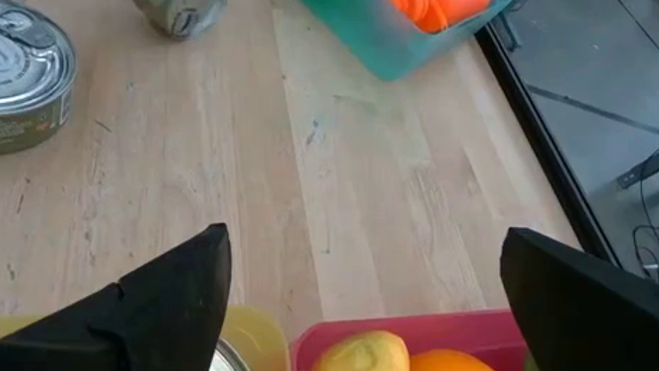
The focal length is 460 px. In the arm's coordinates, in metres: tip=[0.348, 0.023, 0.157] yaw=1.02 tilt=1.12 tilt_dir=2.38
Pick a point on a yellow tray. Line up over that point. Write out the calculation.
Yellow tray: at (253, 333)
Going straight down, the gripper lands at: (247, 360)
Gap right in the image ≈ 0.001 m
Gap up in the image ≈ 0.010 m
Image right, in the arm's axes = (cos(yaw), sin(yaw)) = (cos(1.02), sin(1.02)) = (0.523, 0.852)
Image up, in the arm's axes = (-sin(yaw), cos(yaw)) = (-0.852, 0.523)
Move = gap right × image right + gap up × image up = 0.001 × (0.523, 0.852) + 0.010 × (-0.852, 0.523) = (-0.008, 0.006) m
Goal = tip + move = (0.348, 0.023) + (-0.008, 0.006) = (0.340, 0.029) m
Distance to move = √((-0.008)² + 0.006²) = 0.010 m
Lined up before the move (within 0.02 m)? 0.010 < 0.02, so yes
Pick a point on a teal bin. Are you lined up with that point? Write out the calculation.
Teal bin: at (394, 48)
Going straight down, the gripper lands at: (247, 360)
Gap right in the image ≈ 0.114 m
Gap up in the image ≈ 0.300 m
Image right, in the arm's axes = (cos(yaw), sin(yaw)) = (cos(1.02), sin(1.02)) = (0.523, 0.852)
Image up, in the arm's axes = (-sin(yaw), cos(yaw)) = (-0.852, 0.523)
Move = gap right × image right + gap up × image up = 0.114 × (0.523, 0.852) + 0.300 × (-0.852, 0.523) = (-0.196, 0.254) m
Goal = tip + move = (0.348, 0.023) + (-0.196, 0.254) = (0.152, 0.277) m
Distance to move = √((-0.196)² + 0.254²) = 0.321 m
Lined up (within 0.02 m)? 0.321 ≥ 0.02, so no
